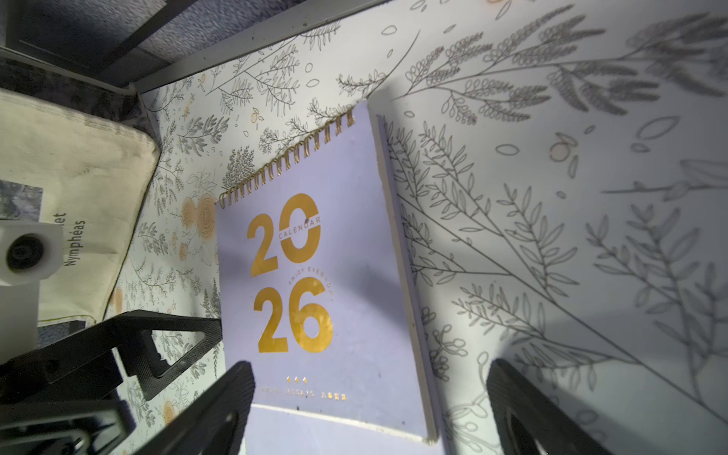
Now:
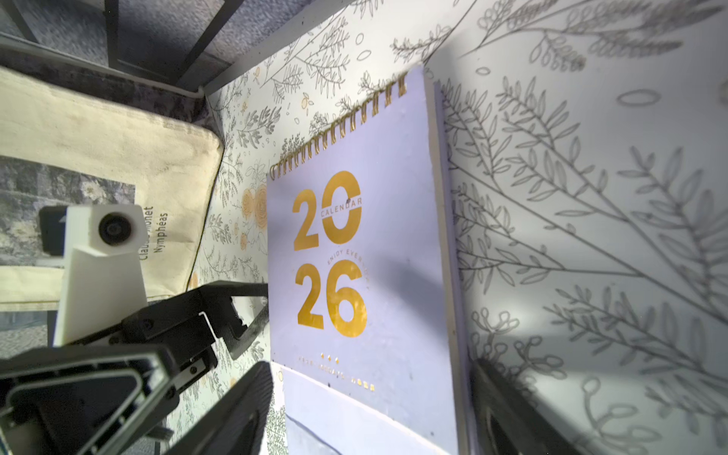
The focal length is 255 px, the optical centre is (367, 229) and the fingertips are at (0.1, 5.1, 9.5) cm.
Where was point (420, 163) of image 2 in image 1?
[371, 183]
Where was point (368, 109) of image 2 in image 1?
[320, 137]
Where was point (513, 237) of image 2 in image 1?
[431, 248]
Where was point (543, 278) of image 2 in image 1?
[451, 279]
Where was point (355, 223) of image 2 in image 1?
[315, 241]
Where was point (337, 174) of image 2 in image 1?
[294, 197]
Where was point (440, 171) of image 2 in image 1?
[389, 189]
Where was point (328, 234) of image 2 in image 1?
[287, 254]
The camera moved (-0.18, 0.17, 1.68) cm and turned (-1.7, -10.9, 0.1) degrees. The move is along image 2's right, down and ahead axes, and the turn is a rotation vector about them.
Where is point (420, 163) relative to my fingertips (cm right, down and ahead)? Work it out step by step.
Match in image 1: (371, 183)
Lens distortion: small, but non-square pixels can throw off triangulation
Depth ≈ 9.9 cm
Right of the camera ≈ 2.1 cm
Down from the camera ≈ -2.4 cm
Offset = (right, down, depth) − fingertips = (2.1, -2.4, 9.9) − (0.1, 5.1, 9.5) = (2.0, -7.5, 0.4) cm
If I closed now, would that point be between the fingertips? no
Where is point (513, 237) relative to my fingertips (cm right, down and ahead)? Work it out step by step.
Match in image 1: (431, 248)
Lens distortion: small
Corrected for the turn = (431, 248) rotated by (1.7, 10.9, -0.1) degrees = (486, 241)
Parallax in x = 486 − 513 = -27 px
Pixels from centre = 486 − 367 = 119 px
Depth = (focal length × move right − pixels from centre × move ahead) ÷ parallax = (255 × (-0.18) − 119 × 1.68) ÷ (-27) = (-45.9 − 199.92) ÷ (-27) = -245.82 ÷ (-27) = 9.1 cm
Right of the camera = (x − centre x) × depth ÷ focal length = (513 − 367) × 9.1 ÷ 255 = 5.2 cm
Down from the camera = (y − centre y) × depth ÷ focal length = (237 − 229) × 9.1 ÷ 255 = 0.3 cm
Offset = (right, down, depth) − fingertips = (5.2, 0.3, 9.1) − (0.1, 5.1, 9.5) = (5.1, -4.8, -0.4) cm
If I closed now, would that point be between the fingertips? no
